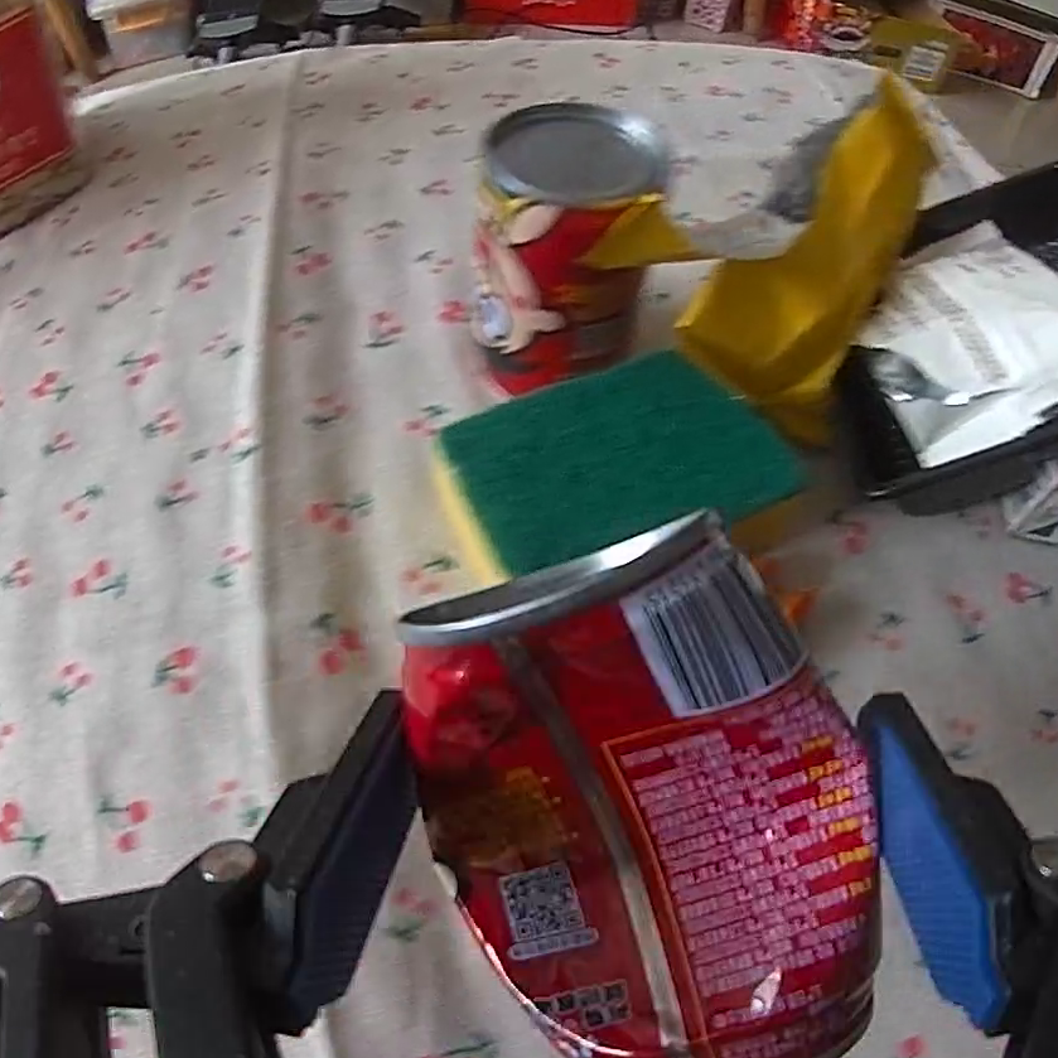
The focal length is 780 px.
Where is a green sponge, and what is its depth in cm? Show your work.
Position in the image: (547, 477)
Edges: (443, 482), (783, 442)
Apparent size = √((783 - 443)² + (482 - 442)²) = 342 px
Physical size ≈ 9.3 cm
Distance = focal length · physical size / apparent size = 780 · 9.3 / 342 = 21.2 cm
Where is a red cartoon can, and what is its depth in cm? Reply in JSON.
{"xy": [646, 801], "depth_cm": 8.9}
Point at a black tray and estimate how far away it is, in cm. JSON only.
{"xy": [1052, 209], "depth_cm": 24.0}
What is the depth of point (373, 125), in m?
0.315
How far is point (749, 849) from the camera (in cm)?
8.8
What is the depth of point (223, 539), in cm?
19.7
